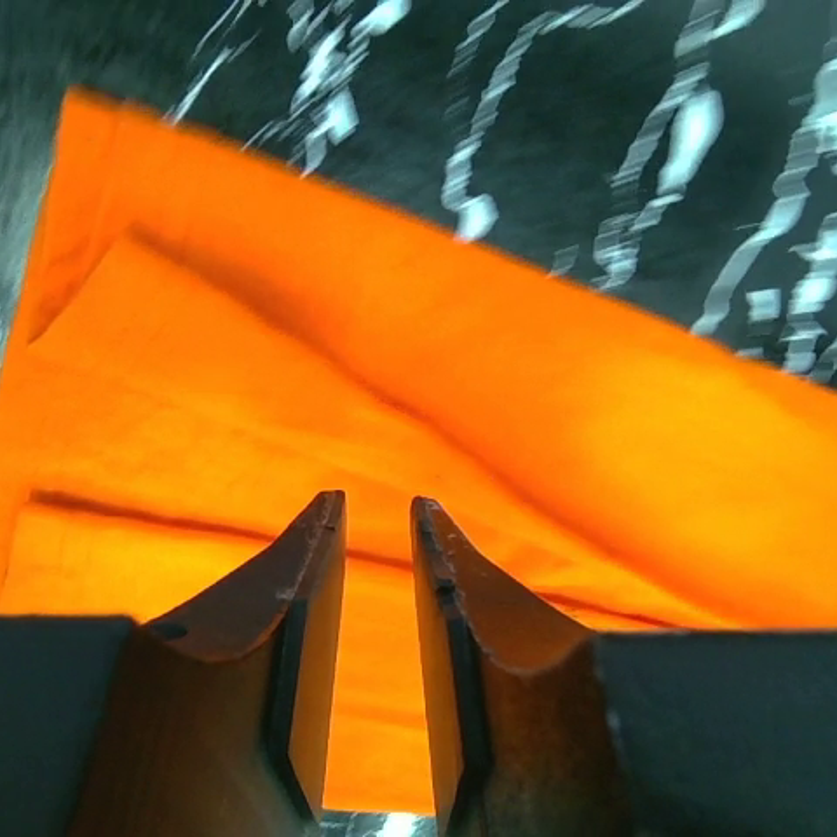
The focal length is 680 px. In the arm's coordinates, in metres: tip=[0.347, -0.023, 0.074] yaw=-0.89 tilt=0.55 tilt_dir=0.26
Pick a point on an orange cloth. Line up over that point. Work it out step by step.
Orange cloth: pixel (246, 339)
Going straight down, the gripper lands at: (331, 420)
Error right in the image ≈ -0.023 m
Error up in the image ≈ 0.026 m
Image right, in the arm's axes = (cos(yaw), sin(yaw)) = (cos(-0.89), sin(-0.89)) = (0.629, -0.777)
Image up, in the arm's axes = (-sin(yaw), cos(yaw)) = (0.777, 0.629)
Move = error right · image right + error up · image up = -0.023 · (0.629, -0.777) + 0.026 · (0.777, 0.629) = (0.006, 0.034) m
New position = tip + move = (0.347, -0.023) + (0.006, 0.034) = (0.353, 0.011) m
Length of the move = √(0.006² + 0.034²) = 0.035 m
Already lined up (within 0.02 m)? 0.035 ≥ 0.02, so no
